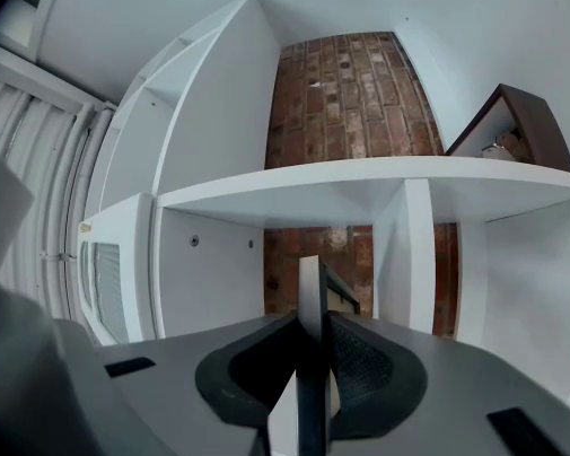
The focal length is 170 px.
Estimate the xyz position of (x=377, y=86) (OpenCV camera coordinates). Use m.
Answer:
(0.267, -0.443, 0.383)

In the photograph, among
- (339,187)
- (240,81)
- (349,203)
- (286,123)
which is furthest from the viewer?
(286,123)

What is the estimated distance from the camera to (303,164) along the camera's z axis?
17.50 inches

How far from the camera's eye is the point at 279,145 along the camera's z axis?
0.482 meters

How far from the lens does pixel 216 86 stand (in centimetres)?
24.9

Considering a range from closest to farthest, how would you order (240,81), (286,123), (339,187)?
(339,187)
(240,81)
(286,123)

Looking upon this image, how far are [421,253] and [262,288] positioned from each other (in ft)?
1.082

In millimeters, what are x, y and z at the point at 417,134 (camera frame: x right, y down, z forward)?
(338, -250, 331)

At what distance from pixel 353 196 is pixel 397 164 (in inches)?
1.92

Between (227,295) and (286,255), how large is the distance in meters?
0.200

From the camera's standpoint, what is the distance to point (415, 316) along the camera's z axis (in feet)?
0.241

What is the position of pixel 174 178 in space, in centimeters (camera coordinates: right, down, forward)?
(-14.4, -6.2, 20.3)

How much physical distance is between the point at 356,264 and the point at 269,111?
47.2 centimetres

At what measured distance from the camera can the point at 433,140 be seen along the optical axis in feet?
1.023

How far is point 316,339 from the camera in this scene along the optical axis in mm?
93

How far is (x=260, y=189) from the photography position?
4.88 inches

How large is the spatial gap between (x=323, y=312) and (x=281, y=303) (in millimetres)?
360

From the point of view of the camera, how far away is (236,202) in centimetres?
16.0

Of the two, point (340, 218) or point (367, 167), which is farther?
point (340, 218)

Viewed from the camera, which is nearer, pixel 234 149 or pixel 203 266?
pixel 203 266

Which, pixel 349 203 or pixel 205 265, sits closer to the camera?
pixel 349 203

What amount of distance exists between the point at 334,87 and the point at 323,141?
218 millimetres

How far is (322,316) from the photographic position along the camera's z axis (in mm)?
97
